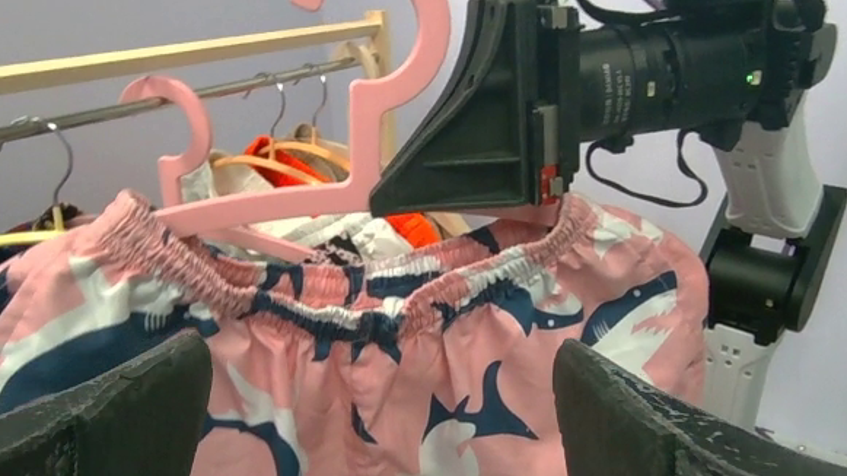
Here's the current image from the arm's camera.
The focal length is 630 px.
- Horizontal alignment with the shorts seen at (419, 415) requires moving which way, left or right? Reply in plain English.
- Going by the photo, right.
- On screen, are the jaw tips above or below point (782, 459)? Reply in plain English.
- The jaw tips appear above point (782, 459) in the image.
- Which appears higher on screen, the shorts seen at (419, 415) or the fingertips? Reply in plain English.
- The fingertips are higher in the image.
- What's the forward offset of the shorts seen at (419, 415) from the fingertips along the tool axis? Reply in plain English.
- About 0.087 metres, forward only.
